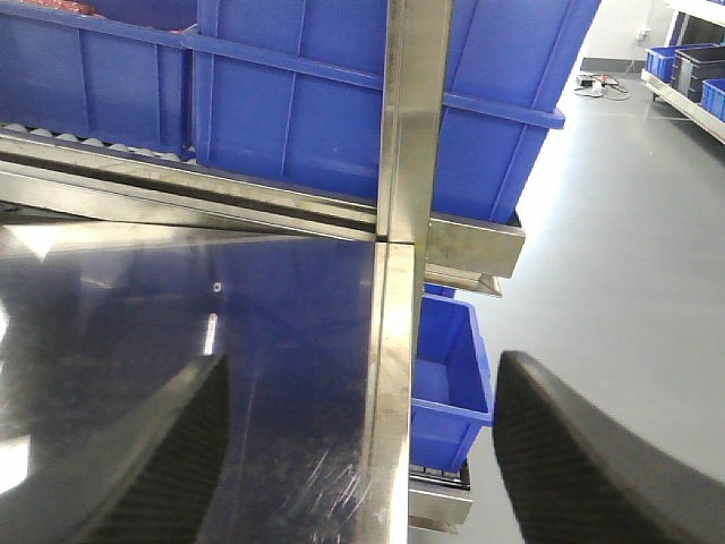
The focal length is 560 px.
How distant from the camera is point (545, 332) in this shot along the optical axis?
6.328 ft

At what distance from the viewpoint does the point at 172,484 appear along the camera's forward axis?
0.087 meters

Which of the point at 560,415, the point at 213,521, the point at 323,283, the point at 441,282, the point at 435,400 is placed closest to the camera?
the point at 560,415

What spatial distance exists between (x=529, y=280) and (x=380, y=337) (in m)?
1.796

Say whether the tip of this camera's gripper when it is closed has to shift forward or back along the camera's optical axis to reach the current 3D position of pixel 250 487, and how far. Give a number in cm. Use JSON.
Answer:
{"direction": "forward", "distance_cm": 27.5}

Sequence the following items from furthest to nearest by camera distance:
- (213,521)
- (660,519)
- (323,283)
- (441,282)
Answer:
(441,282) → (323,283) → (213,521) → (660,519)

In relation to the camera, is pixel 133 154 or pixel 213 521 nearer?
pixel 213 521

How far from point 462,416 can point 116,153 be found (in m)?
0.746

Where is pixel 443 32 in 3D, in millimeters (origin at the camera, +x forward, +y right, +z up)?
(567, 82, 221)

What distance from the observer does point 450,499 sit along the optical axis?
109.3cm

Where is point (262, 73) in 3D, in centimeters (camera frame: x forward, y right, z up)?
(70.1, -12.3, 22.3)

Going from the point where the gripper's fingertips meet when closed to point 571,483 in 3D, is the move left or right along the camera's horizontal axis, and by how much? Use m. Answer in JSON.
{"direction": "right", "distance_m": 0.031}

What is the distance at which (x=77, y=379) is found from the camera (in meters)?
0.475

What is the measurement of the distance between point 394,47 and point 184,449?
55.3 cm

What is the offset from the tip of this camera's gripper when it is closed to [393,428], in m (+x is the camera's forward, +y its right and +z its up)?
(0.324, 0.025, -0.109)

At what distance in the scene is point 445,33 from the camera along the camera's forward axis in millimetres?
568

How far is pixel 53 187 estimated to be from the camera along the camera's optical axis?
2.310 feet

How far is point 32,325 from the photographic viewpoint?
0.530m

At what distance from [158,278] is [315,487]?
31.7 cm

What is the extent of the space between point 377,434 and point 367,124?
0.419 metres

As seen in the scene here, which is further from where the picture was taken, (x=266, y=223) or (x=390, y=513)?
(x=266, y=223)

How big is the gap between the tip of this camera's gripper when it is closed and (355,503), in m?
0.302

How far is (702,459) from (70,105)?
5.381ft

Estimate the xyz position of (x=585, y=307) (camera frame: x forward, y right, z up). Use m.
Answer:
(2.061, 0.814, -0.202)

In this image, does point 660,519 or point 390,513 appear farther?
point 390,513

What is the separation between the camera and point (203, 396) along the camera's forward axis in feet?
0.328

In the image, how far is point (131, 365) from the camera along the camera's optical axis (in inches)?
19.38
